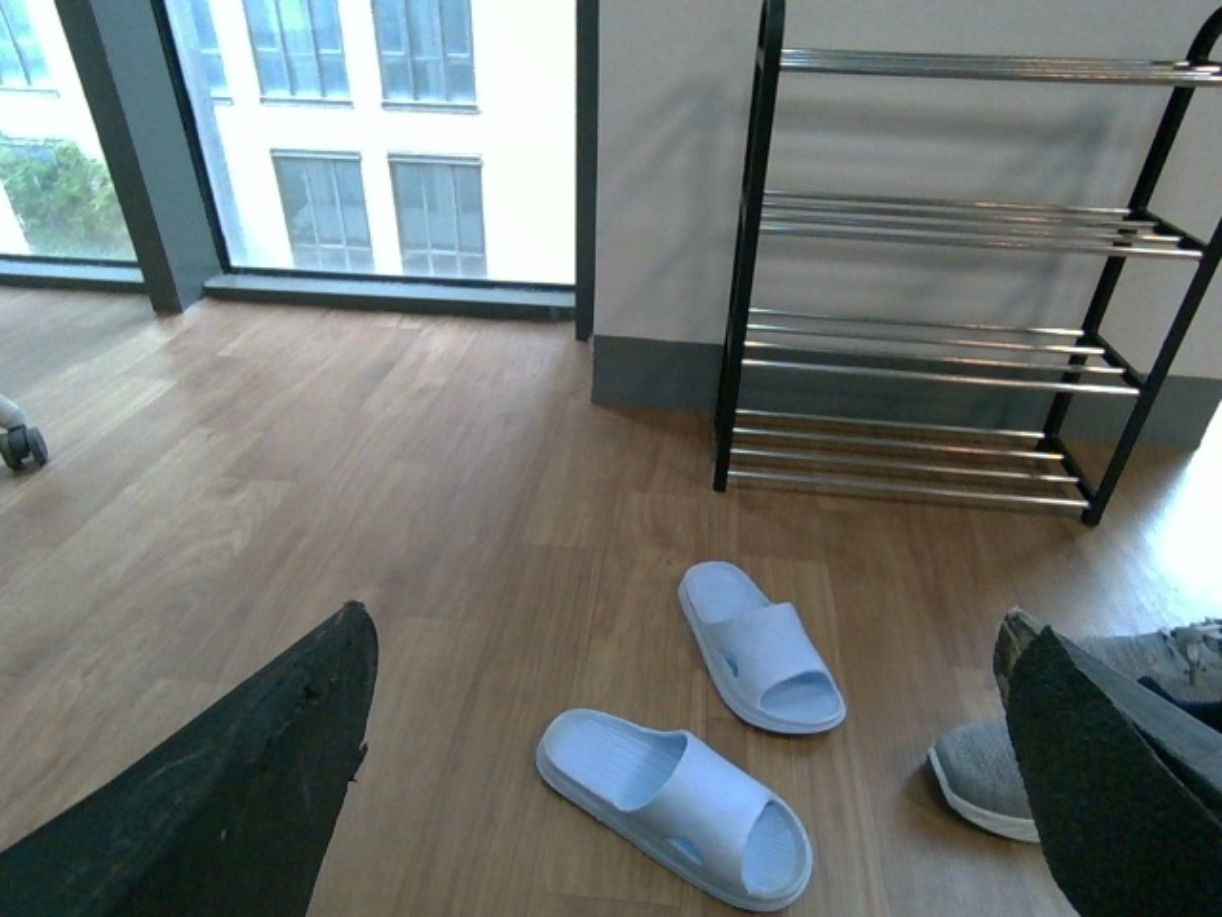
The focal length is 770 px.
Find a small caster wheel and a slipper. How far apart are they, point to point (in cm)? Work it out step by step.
Small caster wheel: at (31, 449), depth ≈ 104.6 cm
Slipper: at (707, 820), depth ≈ 55.3 cm
Offset across the image ≈ 91.7 cm
Depth offset = 104.6 - 55.3 = 49.3 cm
Straight-line distance = √(offset across the image² + depth offset²) = √(91.7² + 49.3²) = 104.1 cm
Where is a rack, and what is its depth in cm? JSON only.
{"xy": [995, 467], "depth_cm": 101.9}
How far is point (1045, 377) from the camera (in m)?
1.004
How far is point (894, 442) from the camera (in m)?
1.043
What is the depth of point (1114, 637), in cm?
73.1
